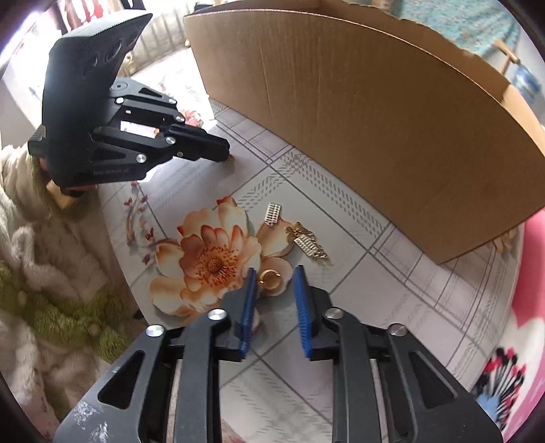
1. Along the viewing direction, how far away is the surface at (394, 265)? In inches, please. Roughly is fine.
6 inches
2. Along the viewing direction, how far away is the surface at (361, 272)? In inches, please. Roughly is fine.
6 inches
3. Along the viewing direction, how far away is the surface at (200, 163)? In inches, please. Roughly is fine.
8 inches
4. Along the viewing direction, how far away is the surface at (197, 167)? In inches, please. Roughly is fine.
8 inches
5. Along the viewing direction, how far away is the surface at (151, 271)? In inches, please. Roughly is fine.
6 inches
